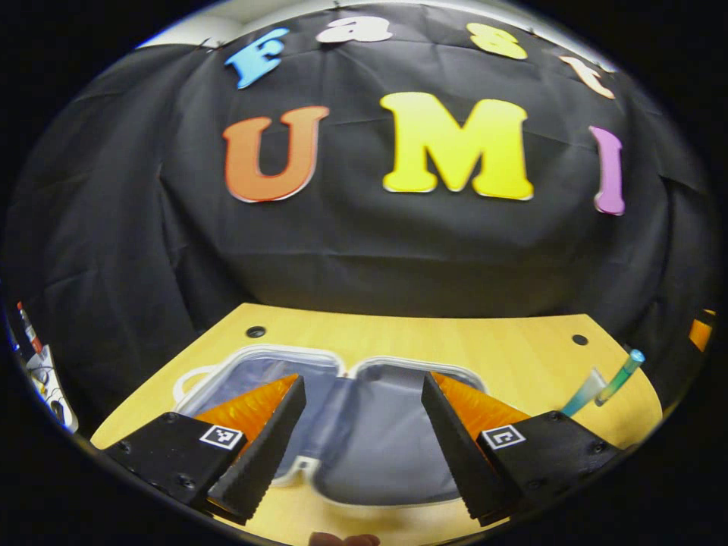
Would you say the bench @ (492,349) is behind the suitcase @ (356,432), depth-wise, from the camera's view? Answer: Yes
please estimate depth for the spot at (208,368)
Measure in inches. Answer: 12.9 in
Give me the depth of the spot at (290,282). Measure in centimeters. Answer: 60.7 cm
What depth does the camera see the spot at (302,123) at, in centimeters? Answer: 46.2 cm
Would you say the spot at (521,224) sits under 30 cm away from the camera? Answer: No
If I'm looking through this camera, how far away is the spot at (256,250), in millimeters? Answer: 587 mm
